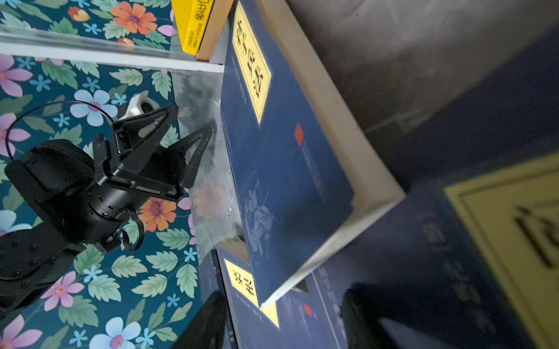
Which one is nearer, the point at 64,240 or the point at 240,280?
the point at 240,280

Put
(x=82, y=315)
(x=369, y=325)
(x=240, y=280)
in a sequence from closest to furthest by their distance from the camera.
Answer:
(x=369, y=325)
(x=240, y=280)
(x=82, y=315)

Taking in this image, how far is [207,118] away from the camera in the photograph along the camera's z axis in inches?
12.03

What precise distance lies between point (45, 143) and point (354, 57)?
354 mm

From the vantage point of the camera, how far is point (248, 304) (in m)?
0.212

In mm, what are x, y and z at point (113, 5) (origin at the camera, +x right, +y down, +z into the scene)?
(-347, -329, 461)

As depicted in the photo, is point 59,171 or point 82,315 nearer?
point 59,171

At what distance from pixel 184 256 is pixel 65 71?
0.503 meters

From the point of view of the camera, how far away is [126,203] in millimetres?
259

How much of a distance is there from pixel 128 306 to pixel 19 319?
0.588 feet

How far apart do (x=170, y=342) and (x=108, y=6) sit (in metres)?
0.725

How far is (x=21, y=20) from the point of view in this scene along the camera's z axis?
455 mm

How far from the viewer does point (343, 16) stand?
0.104 meters

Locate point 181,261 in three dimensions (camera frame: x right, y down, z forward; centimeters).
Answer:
(-25.5, 21.1, 58.3)

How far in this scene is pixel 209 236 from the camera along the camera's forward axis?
1.241ft

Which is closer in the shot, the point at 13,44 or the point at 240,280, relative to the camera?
the point at 13,44

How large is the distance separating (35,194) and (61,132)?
35.6 centimetres

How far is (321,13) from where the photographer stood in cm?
11.6

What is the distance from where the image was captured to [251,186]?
0.146 m

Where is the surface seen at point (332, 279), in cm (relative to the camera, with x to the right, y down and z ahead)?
(2.7, 5.0, 11.4)

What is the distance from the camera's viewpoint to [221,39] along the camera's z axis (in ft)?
0.626

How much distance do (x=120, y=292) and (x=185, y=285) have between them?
0.461 feet

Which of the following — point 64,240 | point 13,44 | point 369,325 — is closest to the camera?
point 369,325
